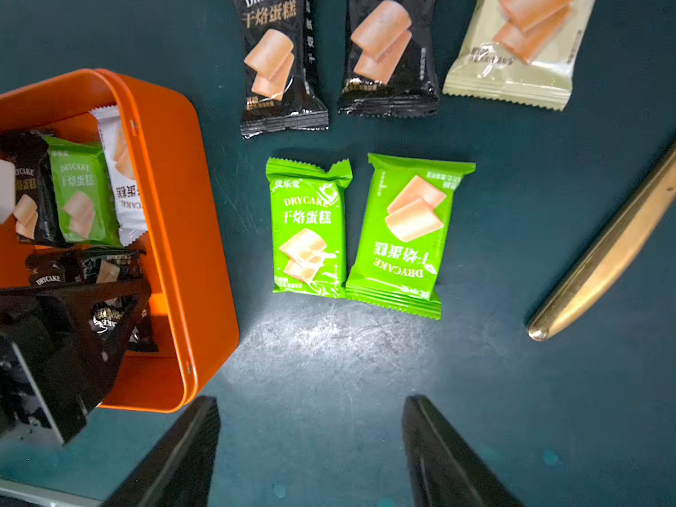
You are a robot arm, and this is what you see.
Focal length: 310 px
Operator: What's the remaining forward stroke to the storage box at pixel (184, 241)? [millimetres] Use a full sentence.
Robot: In the pointing direction, the distance still to close between the jaws and the storage box at pixel (184, 241) is 100 millimetres.
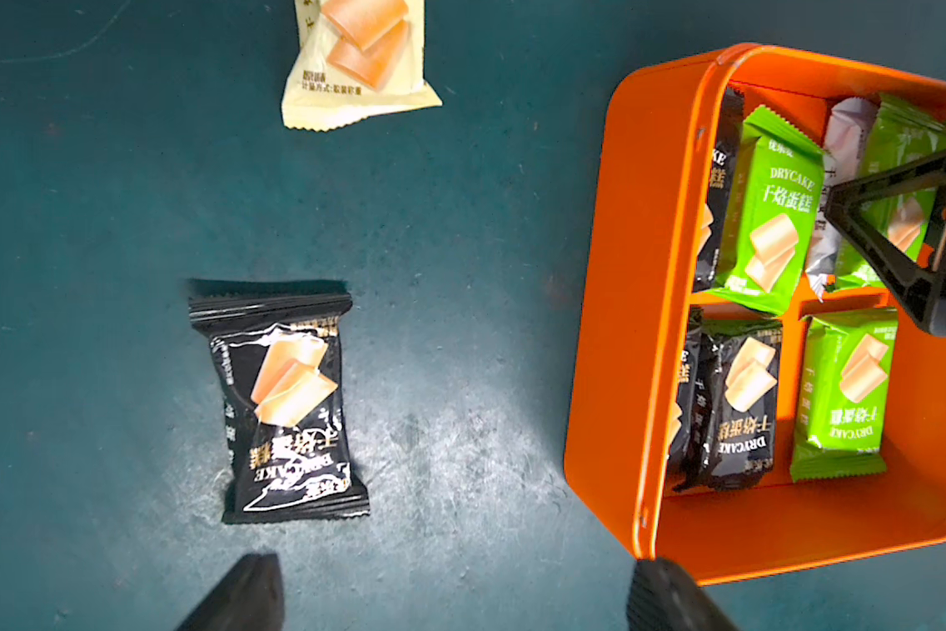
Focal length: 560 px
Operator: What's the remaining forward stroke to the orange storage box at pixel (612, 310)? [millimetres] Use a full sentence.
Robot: In the pointing direction, the distance still to close between the jaws and the orange storage box at pixel (612, 310) is 127 millimetres.
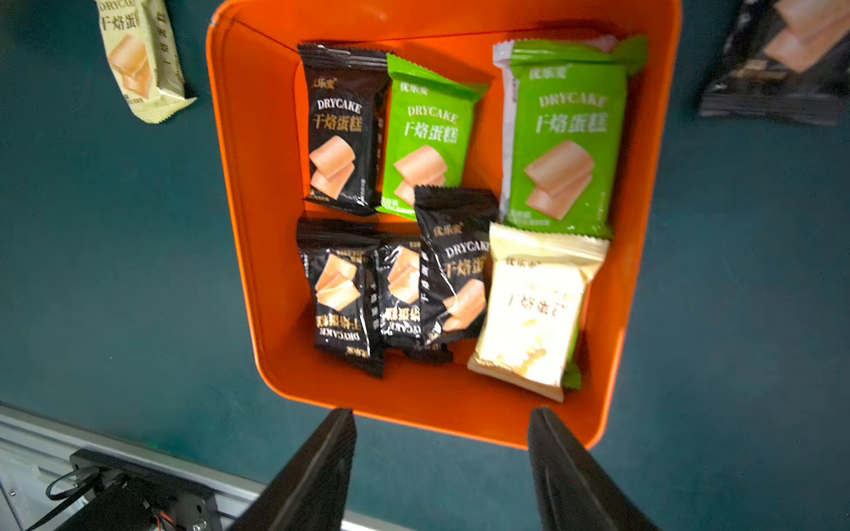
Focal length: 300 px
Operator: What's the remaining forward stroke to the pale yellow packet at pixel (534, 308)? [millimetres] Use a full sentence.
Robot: In the pointing direction, the distance still to close between the jaws and the pale yellow packet at pixel (534, 308) is 68 millimetres.
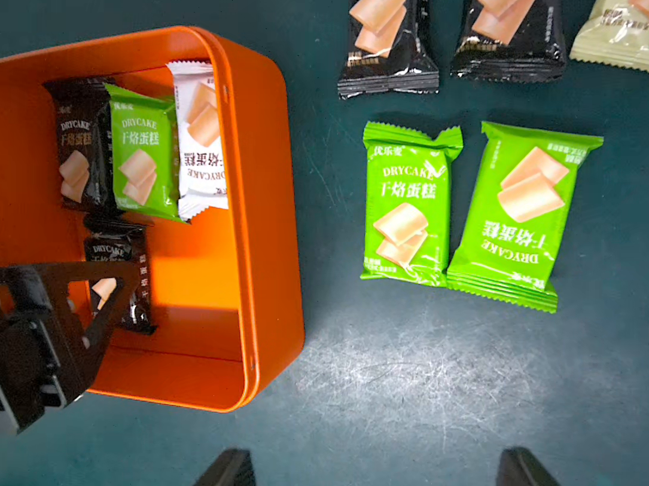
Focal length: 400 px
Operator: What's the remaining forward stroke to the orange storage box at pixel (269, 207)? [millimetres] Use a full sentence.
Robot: In the pointing direction, the distance still to close between the jaws and the orange storage box at pixel (269, 207) is 145 millimetres.
